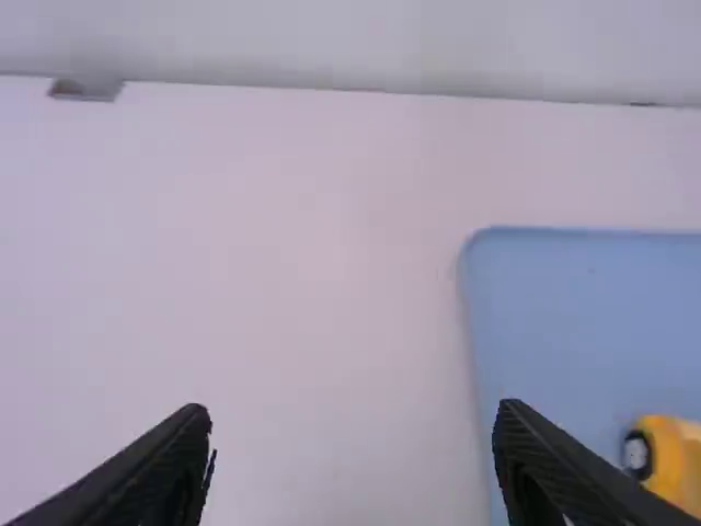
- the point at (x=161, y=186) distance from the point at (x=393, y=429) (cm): 27.0
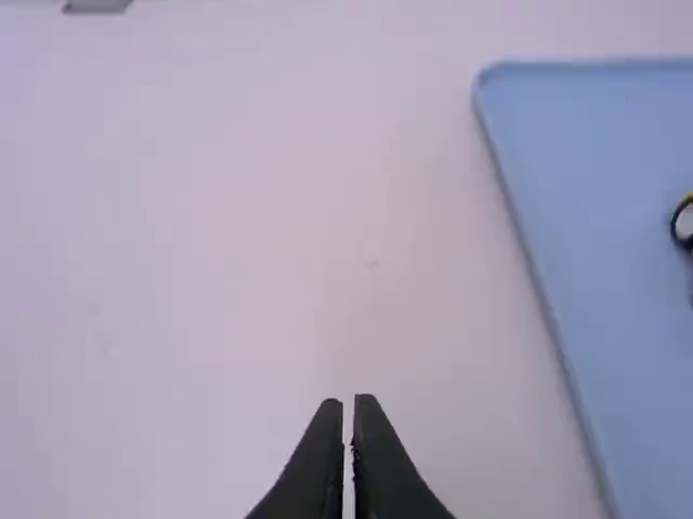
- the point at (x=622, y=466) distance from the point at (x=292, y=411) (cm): 14.1
